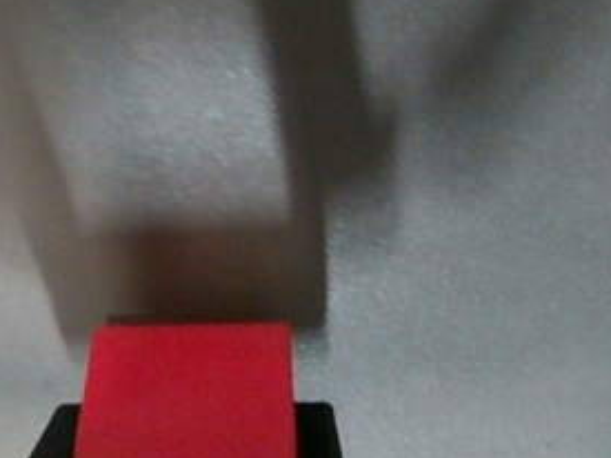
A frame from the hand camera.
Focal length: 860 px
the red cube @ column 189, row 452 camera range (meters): 0.141
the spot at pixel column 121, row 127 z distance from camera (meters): 0.139
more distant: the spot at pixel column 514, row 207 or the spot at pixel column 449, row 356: spot at pixel column 449, row 356
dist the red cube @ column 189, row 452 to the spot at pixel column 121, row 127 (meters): 0.053
